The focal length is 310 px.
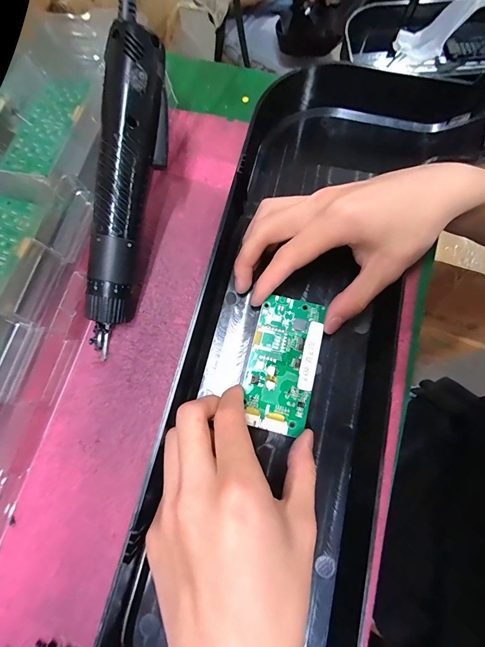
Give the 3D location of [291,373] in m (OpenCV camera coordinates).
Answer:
(0.035, 0.035, 0.219)

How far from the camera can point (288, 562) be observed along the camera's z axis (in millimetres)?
144

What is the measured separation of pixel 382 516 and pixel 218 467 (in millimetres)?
132

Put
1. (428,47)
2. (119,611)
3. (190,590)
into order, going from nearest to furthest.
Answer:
(190,590), (119,611), (428,47)

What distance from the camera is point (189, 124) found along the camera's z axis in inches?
11.71

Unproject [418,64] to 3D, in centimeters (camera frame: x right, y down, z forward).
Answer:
(31.1, -45.7, 54.8)

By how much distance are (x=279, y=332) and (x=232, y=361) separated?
0.136 ft

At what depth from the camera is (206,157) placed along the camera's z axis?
0.940ft

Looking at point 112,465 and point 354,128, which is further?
point 354,128

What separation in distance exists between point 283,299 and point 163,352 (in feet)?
0.332

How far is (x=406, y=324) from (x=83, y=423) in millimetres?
254

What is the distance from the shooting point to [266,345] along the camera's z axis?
0.740 ft

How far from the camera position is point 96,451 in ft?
0.727

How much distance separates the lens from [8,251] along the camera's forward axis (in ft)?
0.709

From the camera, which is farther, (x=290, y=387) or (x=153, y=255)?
(x=153, y=255)

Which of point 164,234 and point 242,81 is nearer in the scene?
point 164,234

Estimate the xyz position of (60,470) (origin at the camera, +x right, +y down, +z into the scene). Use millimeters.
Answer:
(-128, 103, 218)

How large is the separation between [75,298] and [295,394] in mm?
180

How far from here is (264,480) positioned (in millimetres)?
153

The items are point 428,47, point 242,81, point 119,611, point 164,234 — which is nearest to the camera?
point 119,611

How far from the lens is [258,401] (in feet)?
0.710

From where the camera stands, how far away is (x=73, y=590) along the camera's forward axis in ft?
0.659
